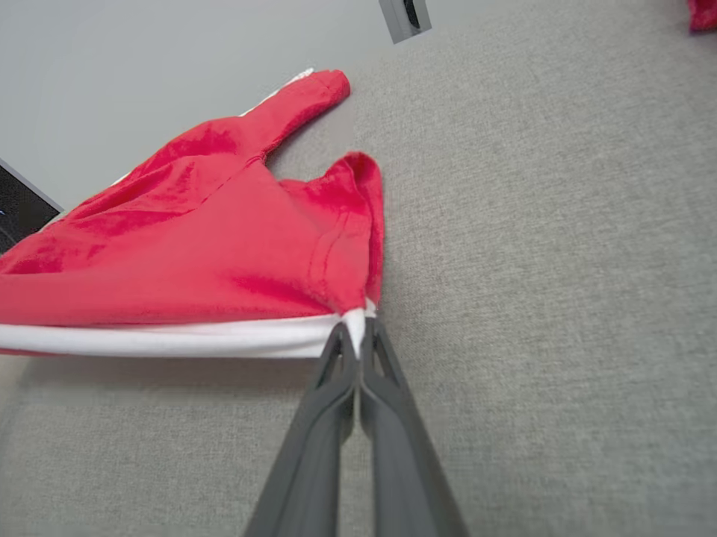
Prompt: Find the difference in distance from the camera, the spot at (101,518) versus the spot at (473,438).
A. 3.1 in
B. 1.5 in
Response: B. 1.5 in

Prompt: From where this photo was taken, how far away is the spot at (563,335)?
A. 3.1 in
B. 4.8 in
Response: B. 4.8 in

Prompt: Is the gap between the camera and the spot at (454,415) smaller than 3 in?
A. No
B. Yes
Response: A. No

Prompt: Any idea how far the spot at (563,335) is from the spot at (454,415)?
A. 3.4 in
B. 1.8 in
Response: B. 1.8 in

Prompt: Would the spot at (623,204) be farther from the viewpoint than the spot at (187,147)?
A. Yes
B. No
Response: B. No

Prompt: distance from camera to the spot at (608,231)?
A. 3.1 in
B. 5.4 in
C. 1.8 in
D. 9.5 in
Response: B. 5.4 in

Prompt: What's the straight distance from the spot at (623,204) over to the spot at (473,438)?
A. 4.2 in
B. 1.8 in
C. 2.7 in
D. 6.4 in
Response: A. 4.2 in

